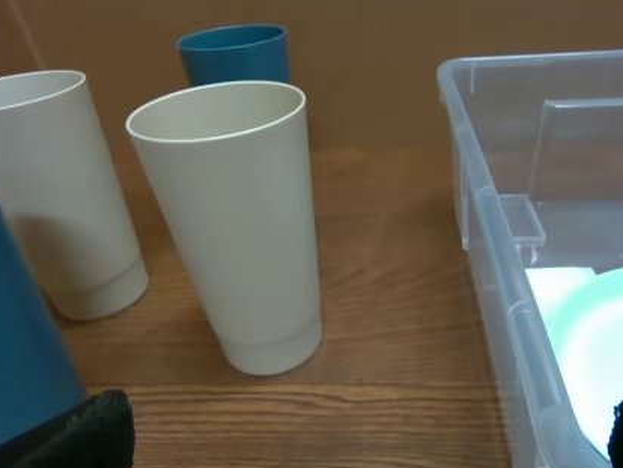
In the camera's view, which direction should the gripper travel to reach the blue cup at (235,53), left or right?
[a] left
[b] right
[a]
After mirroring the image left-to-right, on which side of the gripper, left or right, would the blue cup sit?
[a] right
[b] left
[a]
